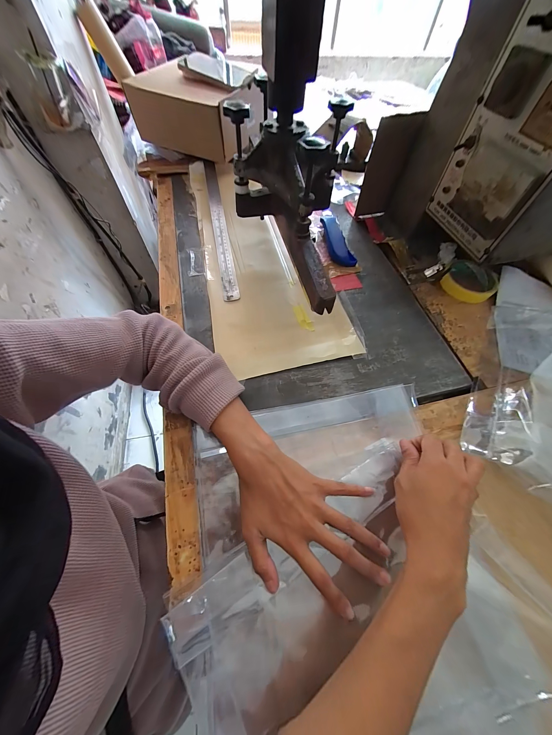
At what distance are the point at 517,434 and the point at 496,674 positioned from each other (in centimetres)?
22.1

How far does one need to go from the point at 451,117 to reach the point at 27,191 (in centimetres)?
112.2

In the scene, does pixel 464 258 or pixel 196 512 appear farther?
pixel 464 258

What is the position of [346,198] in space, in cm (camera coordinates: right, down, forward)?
(16.6, -39.8, 56.6)

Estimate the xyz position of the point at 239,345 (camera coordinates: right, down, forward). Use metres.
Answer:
(-0.055, -0.033, 0.358)

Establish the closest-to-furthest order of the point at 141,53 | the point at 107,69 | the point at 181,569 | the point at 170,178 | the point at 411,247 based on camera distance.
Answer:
the point at 181,569 < the point at 411,247 < the point at 170,178 < the point at 107,69 < the point at 141,53

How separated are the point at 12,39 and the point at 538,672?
147.6 cm

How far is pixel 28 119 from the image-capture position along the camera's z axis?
0.761 m

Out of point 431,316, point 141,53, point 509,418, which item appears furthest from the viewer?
point 141,53

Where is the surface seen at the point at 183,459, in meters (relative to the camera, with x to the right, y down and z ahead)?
(-0.110, 0.110, 0.287)

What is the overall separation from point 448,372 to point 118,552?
0.471 meters

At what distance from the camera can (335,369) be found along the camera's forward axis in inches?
13.87

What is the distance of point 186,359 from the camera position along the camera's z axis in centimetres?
28.0

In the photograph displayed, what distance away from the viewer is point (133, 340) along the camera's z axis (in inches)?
10.77

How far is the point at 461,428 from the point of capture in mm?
317

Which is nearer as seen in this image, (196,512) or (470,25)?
(196,512)

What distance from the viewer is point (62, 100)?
716mm

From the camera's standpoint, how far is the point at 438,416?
1.070 ft

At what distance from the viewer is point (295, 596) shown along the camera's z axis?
0.223 metres

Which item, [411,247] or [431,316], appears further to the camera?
[411,247]

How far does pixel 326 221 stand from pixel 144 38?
61.58 inches

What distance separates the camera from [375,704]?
152 millimetres

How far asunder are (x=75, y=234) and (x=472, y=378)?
4.452 ft
